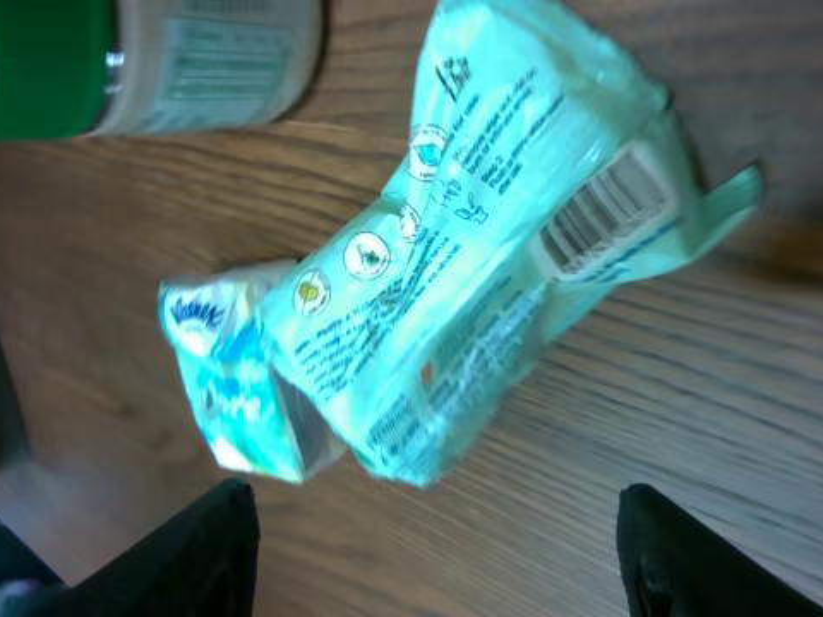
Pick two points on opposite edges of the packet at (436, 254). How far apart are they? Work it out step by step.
True span ≈ 11.6 cm
Opposite edges: (294, 385), (639, 68)
Span in pixels = sqrt((639 - 294)^2 + (385 - 68)^2) = 469 px
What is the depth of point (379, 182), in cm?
16.5
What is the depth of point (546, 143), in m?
0.110
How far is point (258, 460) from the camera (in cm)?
19.3
